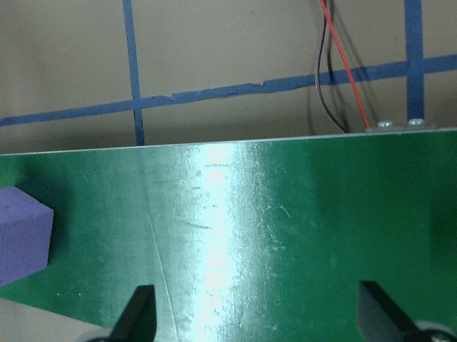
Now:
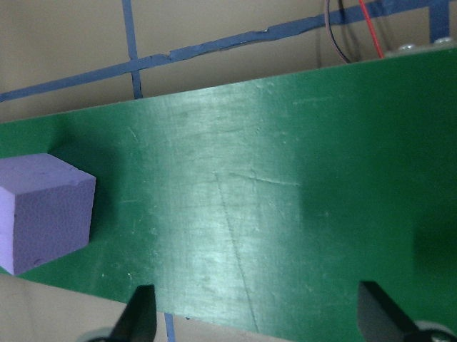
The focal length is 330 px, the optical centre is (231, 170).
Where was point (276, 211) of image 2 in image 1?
[268, 258]
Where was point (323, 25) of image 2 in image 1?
[314, 84]
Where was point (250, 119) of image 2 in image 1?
[246, 174]
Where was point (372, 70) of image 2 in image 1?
[354, 143]
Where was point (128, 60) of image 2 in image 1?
[131, 98]
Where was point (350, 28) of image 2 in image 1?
[337, 89]
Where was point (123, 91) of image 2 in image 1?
[124, 127]
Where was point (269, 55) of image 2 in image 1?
[264, 106]
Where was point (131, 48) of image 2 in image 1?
[134, 88]
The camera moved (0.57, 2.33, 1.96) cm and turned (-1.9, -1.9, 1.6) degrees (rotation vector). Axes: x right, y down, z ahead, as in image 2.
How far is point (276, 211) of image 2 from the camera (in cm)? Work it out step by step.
Match in image 1: (268, 258)
Lens distortion: small
Without the rotation = (268, 258) rotated by (1.9, 1.9, -1.6) degrees = (281, 246)
Parallax in y = 246 - 211 = 35 px
Pixels from centre = 246 - 170 = 76 px
Depth = (focal length × move down - pixels from centre × move ahead) / parallax = (330 × 2.33 - 76 × 1.96) / 35 = (768.9 - 148.96) / 35 = 619.94 / 35 = 17.7 cm
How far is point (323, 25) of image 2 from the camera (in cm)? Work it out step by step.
Match in image 1: (314, 84)
Lens distortion: small
Without the rotation = (314, 84) rotated by (1.9, 1.9, -1.6) degrees = (324, 69)
Parallax in y = 69 - 25 = 44 px
Pixels from centre = 69 - 170 = -101 px
Depth = (focal length × move down - pixels from centre × move ahead) / parallax = (330 × 2.33 - (-101) × 1.96) / 44 = (768.9 - (-197.96)) / 44 = 966.86 / 44 = 22.0 cm
